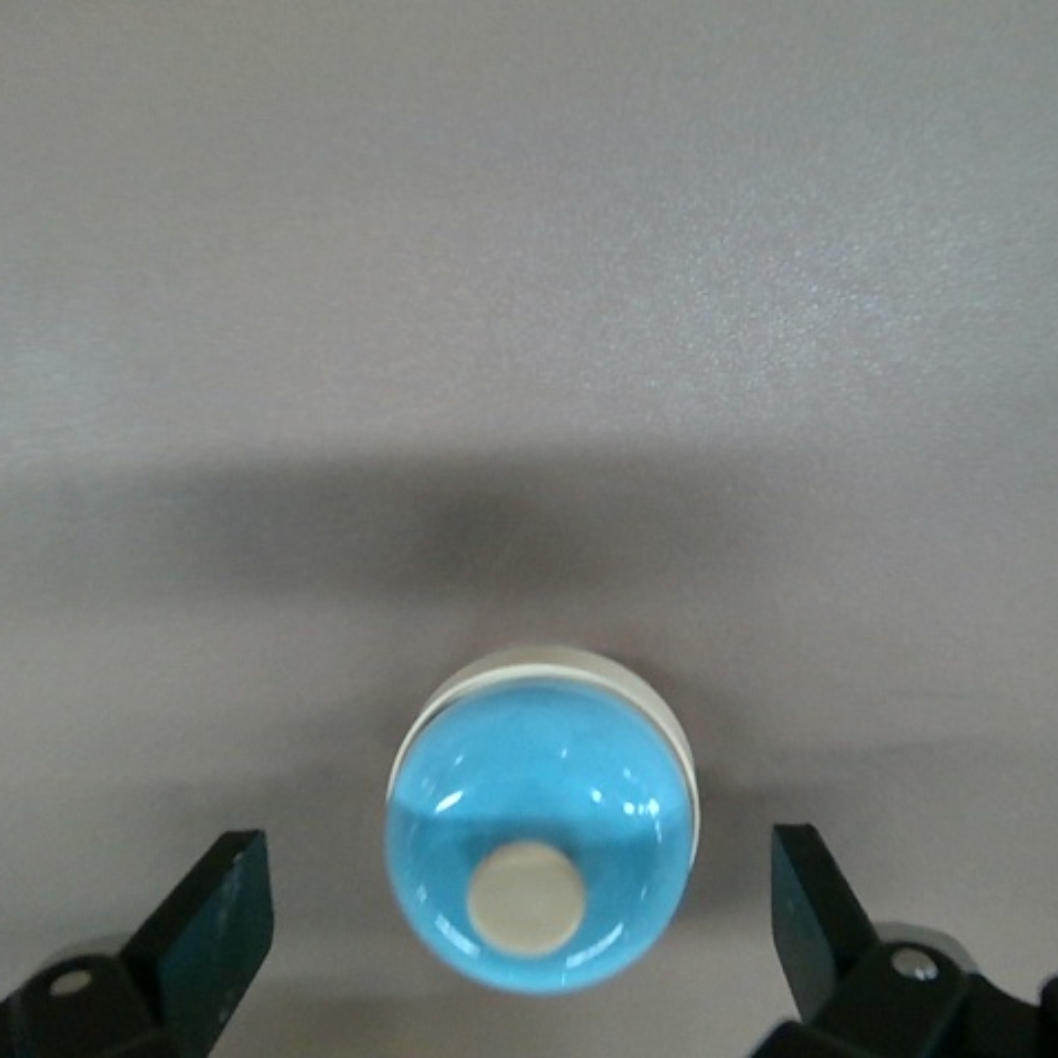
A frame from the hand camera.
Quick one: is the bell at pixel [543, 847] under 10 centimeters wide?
yes

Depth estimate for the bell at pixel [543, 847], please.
5.5 inches

